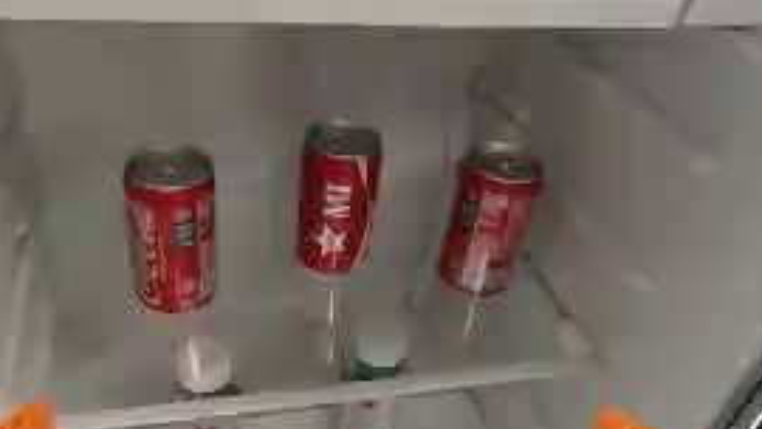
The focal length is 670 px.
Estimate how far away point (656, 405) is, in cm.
41.5
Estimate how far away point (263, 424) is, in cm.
59.9
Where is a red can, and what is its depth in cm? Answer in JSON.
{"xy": [170, 187], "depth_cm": 40.6}
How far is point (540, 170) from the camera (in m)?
0.46
